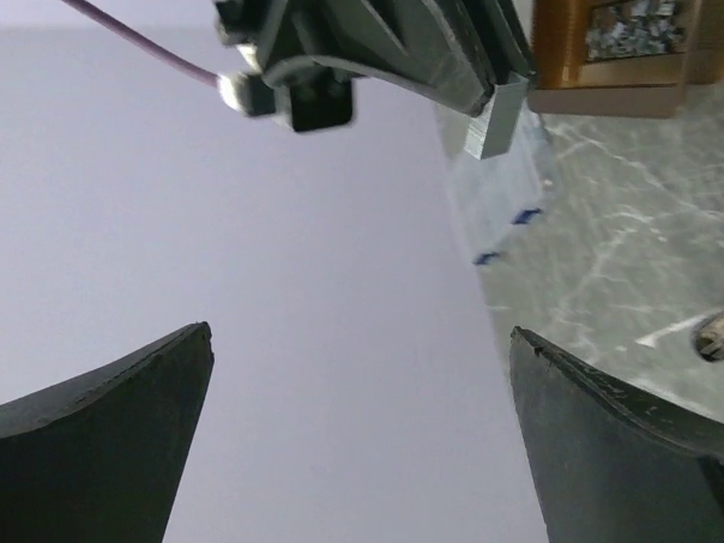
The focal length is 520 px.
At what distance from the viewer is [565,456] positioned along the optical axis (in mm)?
103

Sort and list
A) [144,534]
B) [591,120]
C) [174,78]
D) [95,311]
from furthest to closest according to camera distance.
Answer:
[174,78] → [95,311] → [591,120] → [144,534]

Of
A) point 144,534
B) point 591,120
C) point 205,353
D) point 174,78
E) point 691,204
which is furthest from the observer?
point 174,78

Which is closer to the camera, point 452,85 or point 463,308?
point 452,85

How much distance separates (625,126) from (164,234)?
573mm

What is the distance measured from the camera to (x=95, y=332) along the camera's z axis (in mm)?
652

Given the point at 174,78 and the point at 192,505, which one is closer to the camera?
the point at 192,505

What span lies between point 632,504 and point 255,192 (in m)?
0.726

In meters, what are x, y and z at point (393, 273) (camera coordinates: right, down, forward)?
(0.047, 0.003, 0.747)

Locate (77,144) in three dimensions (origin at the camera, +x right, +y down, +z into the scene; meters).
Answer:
(-0.405, -0.181, 0.747)

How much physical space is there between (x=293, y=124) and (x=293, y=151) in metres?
0.531

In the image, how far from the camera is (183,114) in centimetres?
79.0

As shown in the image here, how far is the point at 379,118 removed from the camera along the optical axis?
0.847 meters

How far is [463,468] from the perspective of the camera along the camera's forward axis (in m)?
0.660

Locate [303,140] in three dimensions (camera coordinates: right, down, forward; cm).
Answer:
(-8.9, -20.2, 80.6)

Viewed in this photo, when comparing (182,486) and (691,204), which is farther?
(182,486)

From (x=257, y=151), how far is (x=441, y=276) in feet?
1.094

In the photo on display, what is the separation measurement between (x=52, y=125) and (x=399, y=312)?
1.852ft

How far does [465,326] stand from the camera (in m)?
0.735

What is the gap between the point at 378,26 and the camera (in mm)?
175

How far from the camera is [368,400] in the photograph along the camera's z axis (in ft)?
2.207

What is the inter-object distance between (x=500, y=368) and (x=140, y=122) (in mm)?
633

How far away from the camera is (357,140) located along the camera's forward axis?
82.4cm
